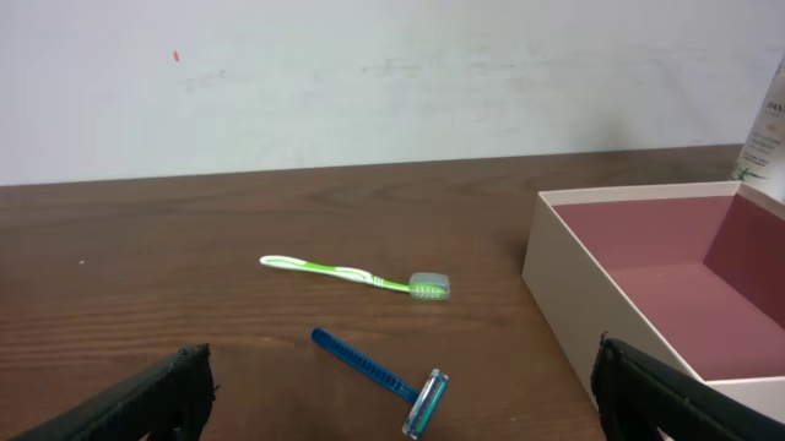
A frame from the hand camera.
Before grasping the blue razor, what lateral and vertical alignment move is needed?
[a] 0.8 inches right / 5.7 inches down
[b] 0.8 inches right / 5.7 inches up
[a] 0.8 inches right / 5.7 inches down
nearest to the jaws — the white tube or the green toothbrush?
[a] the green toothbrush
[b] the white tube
[a] the green toothbrush
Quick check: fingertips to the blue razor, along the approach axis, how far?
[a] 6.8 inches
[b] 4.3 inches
[b] 4.3 inches
